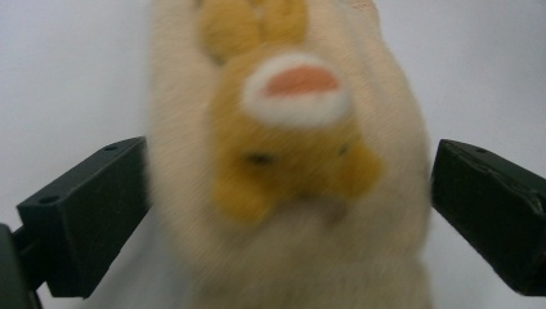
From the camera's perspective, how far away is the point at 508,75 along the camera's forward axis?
16.2cm

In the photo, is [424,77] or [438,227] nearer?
[438,227]

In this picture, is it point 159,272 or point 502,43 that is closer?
point 159,272

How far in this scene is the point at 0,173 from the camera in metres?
0.104

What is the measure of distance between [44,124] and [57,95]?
1.3cm

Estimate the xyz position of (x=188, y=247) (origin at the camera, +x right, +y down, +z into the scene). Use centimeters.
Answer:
(-2.4, 2.6, 7.8)

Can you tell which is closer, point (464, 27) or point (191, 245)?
point (191, 245)

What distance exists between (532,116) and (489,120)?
0.097ft

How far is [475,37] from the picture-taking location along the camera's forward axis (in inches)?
6.51

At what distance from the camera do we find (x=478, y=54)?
162 millimetres

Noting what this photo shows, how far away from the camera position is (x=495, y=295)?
4.96 inches

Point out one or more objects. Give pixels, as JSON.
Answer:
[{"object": "glove", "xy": [290, 160]}]

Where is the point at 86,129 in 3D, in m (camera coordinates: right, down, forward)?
(-0.076, -0.010, 0.113)

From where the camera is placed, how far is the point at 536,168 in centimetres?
14.8

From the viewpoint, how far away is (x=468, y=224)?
0.241 feet

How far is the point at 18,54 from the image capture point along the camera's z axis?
116 millimetres

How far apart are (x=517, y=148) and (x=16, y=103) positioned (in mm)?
239

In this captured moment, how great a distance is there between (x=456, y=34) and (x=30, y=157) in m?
0.222
